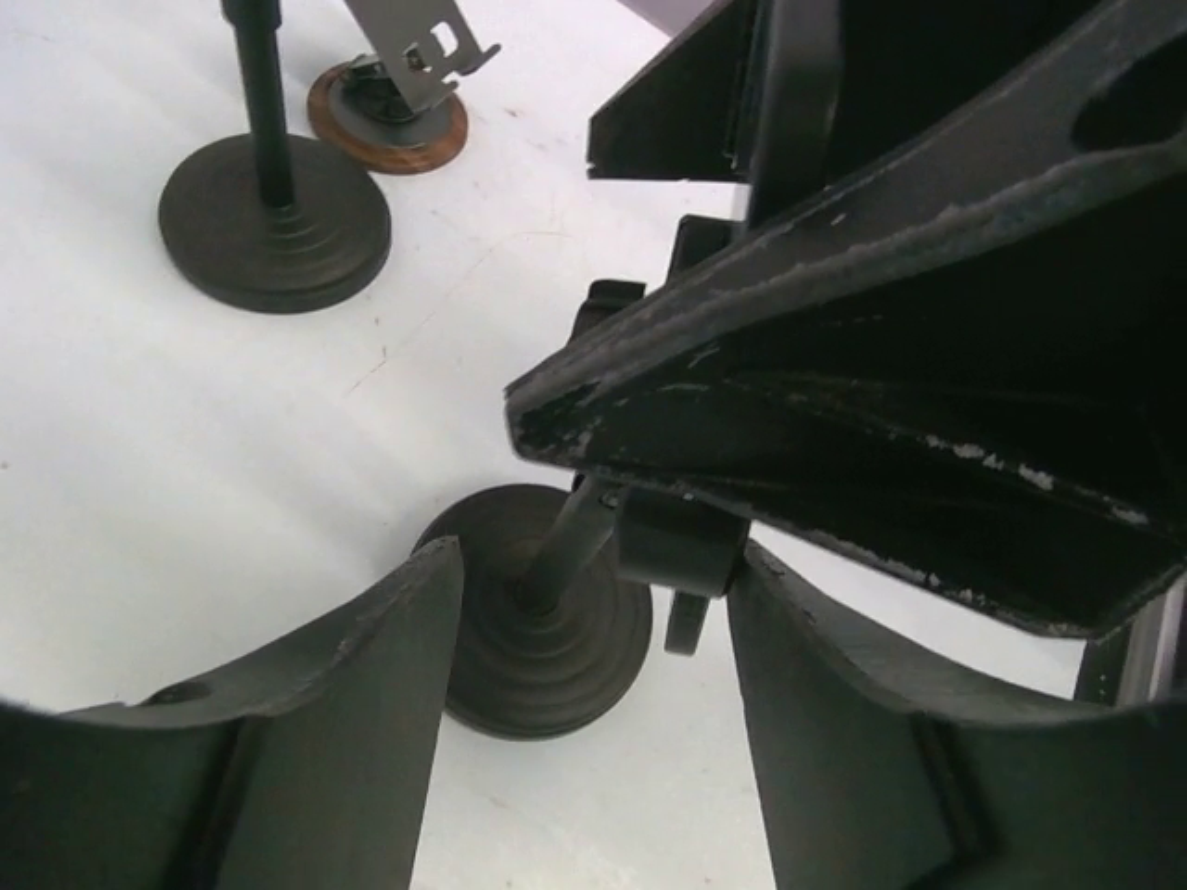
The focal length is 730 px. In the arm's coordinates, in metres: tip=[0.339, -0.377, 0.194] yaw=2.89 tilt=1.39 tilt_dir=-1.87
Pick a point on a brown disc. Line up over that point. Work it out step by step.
Brown disc: at (405, 158)
Spot straight below the gripper: (591, 536)
Gap right in the picture ~ -0.069 m
Gap up in the picture ~ 0.292 m
Picture right, in the arm's axes = (cos(yaw), sin(yaw)) = (cos(2.89), sin(2.89)) = (-0.969, 0.249)
Picture up, in the arm's axes = (-sin(yaw), cos(yaw)) = (-0.249, -0.969)
Move = gap right * picture right + gap up * picture up = -0.069 * (-0.969, 0.249) + 0.292 * (-0.249, -0.969) = (-0.006, -0.300) m
New position = tip + move = (0.339, -0.377) + (-0.006, -0.300) = (0.333, -0.677) m
Distance to move = sqrt((-0.006)**2 + (-0.300)**2) = 0.300 m
Lined up before the move (within 0.02 m)? 0.300 >= 0.02, so no
